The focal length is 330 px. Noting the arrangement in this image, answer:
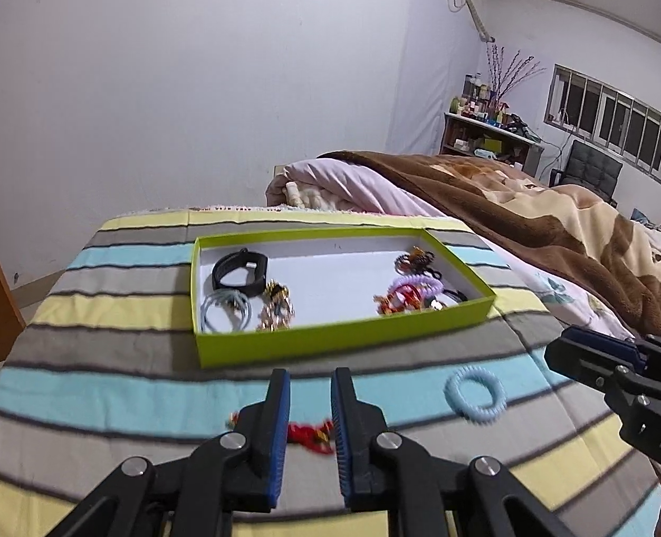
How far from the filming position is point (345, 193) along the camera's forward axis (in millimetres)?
697

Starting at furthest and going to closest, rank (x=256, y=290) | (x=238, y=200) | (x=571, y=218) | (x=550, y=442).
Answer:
1. (x=238, y=200)
2. (x=571, y=218)
3. (x=256, y=290)
4. (x=550, y=442)

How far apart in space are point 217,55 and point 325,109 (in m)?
0.624

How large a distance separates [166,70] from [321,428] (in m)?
1.255

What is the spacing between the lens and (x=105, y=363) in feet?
0.643

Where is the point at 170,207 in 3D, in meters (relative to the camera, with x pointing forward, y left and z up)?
(1.200, 0.650, 0.263)

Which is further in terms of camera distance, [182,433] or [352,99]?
[352,99]

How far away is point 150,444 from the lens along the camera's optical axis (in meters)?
0.155

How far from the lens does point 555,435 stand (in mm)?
194

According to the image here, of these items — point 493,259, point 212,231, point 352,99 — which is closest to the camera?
point 212,231

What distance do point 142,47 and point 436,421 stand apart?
4.278 ft

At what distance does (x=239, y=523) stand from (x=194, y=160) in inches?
51.18

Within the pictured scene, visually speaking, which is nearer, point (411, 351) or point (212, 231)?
point (411, 351)

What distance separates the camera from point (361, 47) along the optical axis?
141.9cm

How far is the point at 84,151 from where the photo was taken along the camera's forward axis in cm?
85.1

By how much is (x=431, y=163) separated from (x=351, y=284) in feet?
2.426

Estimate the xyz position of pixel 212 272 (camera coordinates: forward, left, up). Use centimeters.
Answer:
(29.2, 11.0, -0.3)

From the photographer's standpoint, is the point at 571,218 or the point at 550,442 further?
the point at 571,218

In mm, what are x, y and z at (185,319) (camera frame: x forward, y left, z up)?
(256, 123, -42)

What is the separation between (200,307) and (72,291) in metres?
0.154

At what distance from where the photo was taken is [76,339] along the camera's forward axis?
8.16 inches

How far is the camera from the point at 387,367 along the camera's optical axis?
0.243 meters

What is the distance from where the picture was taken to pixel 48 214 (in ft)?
2.755
